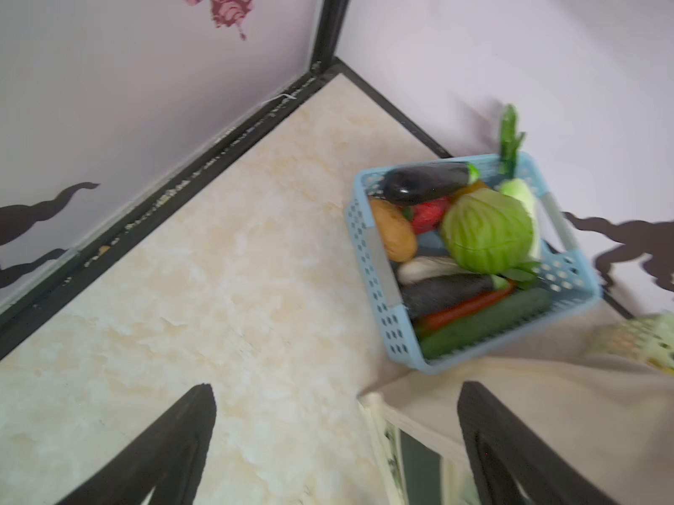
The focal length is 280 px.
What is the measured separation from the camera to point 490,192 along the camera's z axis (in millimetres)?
332

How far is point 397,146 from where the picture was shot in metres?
0.454

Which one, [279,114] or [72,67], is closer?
[72,67]

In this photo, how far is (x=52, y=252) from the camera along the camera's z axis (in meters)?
0.306

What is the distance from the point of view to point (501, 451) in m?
0.074

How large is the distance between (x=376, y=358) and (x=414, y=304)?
0.085 meters

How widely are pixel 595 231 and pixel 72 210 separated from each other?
0.728 m

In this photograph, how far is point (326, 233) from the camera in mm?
372

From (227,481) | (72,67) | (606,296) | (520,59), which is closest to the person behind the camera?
(72,67)

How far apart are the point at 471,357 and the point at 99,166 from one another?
425 mm

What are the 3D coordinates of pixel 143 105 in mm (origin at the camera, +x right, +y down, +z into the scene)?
(-200, -142, 282)

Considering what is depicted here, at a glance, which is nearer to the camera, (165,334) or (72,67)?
(72,67)

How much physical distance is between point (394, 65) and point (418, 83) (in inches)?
1.96

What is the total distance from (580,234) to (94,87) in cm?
67.8

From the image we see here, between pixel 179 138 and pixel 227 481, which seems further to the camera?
pixel 179 138

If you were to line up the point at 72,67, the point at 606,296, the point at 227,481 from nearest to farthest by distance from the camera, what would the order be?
the point at 72,67, the point at 227,481, the point at 606,296

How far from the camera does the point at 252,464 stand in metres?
0.275

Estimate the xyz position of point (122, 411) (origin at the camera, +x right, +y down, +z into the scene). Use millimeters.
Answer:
(-195, 135, 258)

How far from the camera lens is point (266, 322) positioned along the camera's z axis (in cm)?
31.6

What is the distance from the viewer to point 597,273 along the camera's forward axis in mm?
513

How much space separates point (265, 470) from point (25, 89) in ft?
1.156

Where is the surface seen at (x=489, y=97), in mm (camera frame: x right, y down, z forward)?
(228, -218, 416)

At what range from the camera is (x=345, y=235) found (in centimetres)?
37.8
